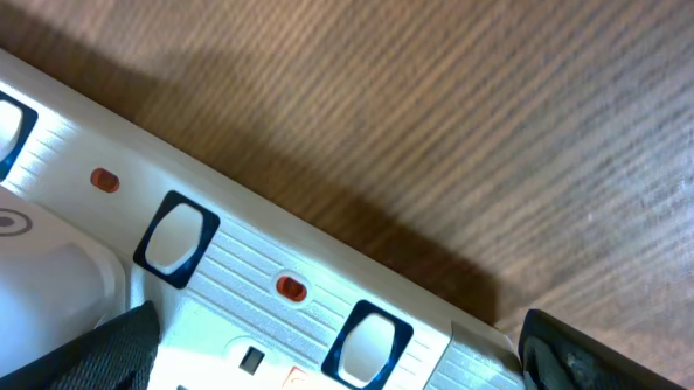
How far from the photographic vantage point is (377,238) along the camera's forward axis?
10.6cm

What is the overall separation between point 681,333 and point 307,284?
9.7 centimetres

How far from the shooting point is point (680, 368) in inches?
4.00

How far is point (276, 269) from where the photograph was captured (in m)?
0.090

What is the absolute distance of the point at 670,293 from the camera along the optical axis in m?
0.097

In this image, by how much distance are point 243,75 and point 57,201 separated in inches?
2.20

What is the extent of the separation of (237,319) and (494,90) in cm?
8.3

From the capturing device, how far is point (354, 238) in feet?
0.352

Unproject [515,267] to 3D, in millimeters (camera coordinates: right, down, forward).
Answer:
(45, 19, 102)

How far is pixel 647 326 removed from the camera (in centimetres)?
10.0

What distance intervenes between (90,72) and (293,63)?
0.062 m

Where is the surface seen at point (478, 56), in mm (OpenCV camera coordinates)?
(31, -33, 89)

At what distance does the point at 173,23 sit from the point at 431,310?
0.101 meters

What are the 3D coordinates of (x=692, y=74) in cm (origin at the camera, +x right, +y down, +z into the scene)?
(7.5, -2.6, 8.3)

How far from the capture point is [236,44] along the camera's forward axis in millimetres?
98

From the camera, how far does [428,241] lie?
0.341 ft

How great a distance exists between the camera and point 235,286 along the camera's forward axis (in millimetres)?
91
